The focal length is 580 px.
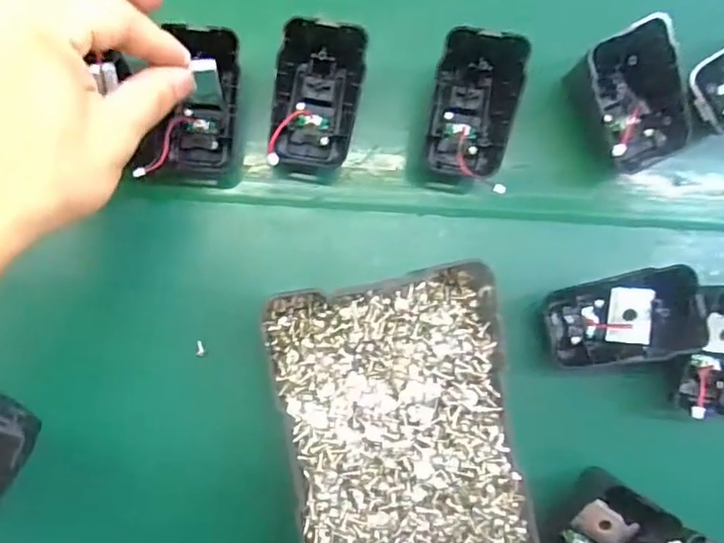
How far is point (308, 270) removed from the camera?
0.336 metres

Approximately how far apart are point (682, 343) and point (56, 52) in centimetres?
30.3

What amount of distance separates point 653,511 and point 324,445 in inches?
6.49

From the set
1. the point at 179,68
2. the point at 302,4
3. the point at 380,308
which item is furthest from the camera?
the point at 302,4

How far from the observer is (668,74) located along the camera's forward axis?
1.069ft

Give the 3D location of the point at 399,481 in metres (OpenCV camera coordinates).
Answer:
(0.018, 0.106, 0.285)

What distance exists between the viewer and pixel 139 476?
0.329 metres

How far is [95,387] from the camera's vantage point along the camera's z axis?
32.7 cm

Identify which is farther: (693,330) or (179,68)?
(693,330)

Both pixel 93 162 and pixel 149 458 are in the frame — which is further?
pixel 149 458

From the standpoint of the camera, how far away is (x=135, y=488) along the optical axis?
12.86 inches

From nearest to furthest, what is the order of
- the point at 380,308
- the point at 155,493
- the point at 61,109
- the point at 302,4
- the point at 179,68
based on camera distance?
the point at 61,109, the point at 179,68, the point at 380,308, the point at 155,493, the point at 302,4

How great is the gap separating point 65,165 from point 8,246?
0.036 meters

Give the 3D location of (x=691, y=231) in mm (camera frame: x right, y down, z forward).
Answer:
(181, -20, 352)

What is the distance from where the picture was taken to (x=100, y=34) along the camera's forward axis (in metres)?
0.212

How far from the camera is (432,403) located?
11.55 inches

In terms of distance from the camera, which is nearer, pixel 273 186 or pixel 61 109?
pixel 61 109

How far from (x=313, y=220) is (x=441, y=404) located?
0.403ft

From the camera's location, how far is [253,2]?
1.520ft

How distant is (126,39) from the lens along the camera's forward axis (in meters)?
0.225

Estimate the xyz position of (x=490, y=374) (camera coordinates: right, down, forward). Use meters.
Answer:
(0.062, 0.052, 0.292)

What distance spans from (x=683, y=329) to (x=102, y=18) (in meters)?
0.294

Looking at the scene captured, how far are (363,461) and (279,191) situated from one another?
0.157m
